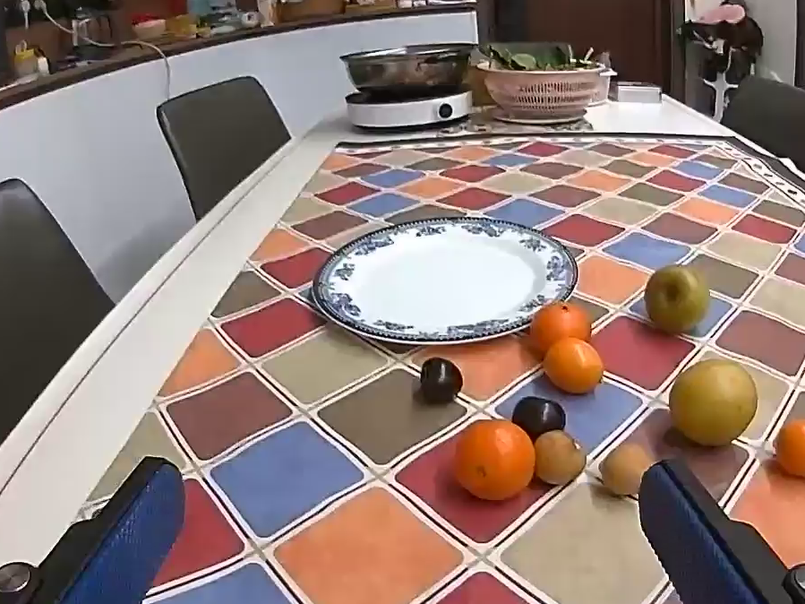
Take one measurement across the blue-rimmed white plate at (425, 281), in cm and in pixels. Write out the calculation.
True span: about 21.6 cm
Edges: (312, 287), (577, 273)
Span in pixels = sqrt((577 - 312)^2 + (287 - 273)^2) = 265 px
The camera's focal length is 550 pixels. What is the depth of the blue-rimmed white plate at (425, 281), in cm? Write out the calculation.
Distance = focal length * true span / span in pixels = 550 * 21.6 / 265 = 44.8 cm
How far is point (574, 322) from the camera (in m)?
0.343
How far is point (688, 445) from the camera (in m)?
0.274
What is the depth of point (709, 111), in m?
2.030
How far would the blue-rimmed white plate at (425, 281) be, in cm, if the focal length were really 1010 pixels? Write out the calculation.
Distance = focal length * true span / span in pixels = 1010 * 21.6 / 265 = 82.3 cm
